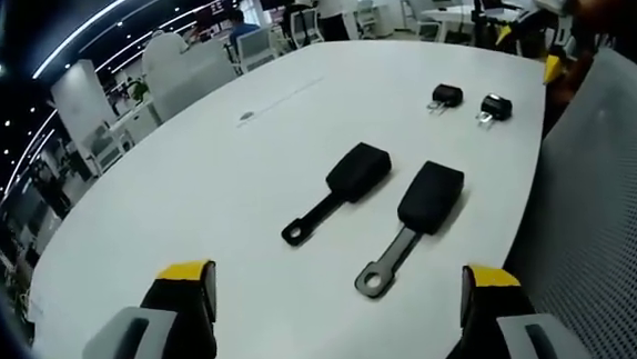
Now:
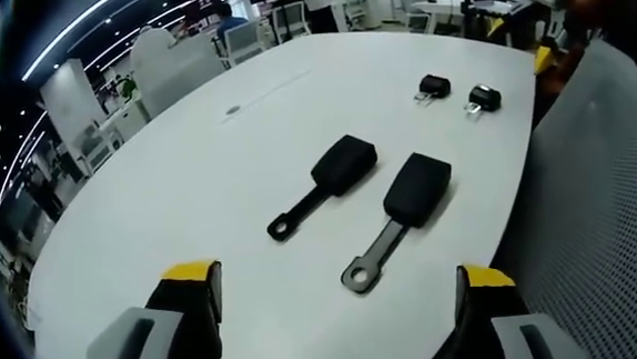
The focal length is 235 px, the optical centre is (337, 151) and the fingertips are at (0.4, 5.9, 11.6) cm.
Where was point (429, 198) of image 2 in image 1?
[442, 205]
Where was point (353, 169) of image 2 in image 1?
[367, 176]
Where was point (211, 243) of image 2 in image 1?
[222, 247]
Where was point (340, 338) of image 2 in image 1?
[352, 342]
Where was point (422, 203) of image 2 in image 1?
[435, 211]
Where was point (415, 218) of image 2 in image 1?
[428, 225]
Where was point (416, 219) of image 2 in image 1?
[429, 226]
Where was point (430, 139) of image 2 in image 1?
[442, 148]
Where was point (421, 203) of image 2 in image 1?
[434, 211]
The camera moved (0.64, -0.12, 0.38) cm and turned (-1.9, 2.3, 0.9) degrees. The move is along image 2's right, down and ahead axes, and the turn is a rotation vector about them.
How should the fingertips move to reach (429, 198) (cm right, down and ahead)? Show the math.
In image 1: (442, 205)
Lens distortion: small
With the camera's turn undone = (442, 205) rotated by (1.9, -2.3, -0.9) degrees = (431, 194)
Shift in y = 194 - 198 = -4 px, too small to triangulate
Estimated depth ≈ 20.8 cm
Right of the camera ≈ 8.7 cm
Down from the camera ≈ 4.4 cm
From the fingertips = (right, down, depth) - fingertips = (8.7, 4.4, 20.8) - (0.4, 5.9, 11.6) = (8.3, -1.5, 9.2) cm
Between the fingers? no
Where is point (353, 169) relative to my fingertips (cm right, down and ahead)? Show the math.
In image 1: (367, 176)
Lens distortion: small
With the camera's turn undone = (367, 176) rotated by (1.9, -2.3, -0.9) degrees = (358, 168)
Shift in x = 358 - 353 = 5 px, too small to triangulate
Estimated depth ≈ 26.6 cm
Right of the camera = (x - centre x) × depth / focal length = (353 - 337) × 26.6 / 235 = 1.8 cm
Down from the camera = (y - centre y) × depth / focal length = (169 - 151) × 26.6 / 235 = 2.0 cm
From the fingertips = (right, down, depth) - fingertips = (1.8, 2.0, 26.6) - (0.4, 5.9, 11.6) = (1.4, -3.9, 15.0) cm
Between the fingers? no
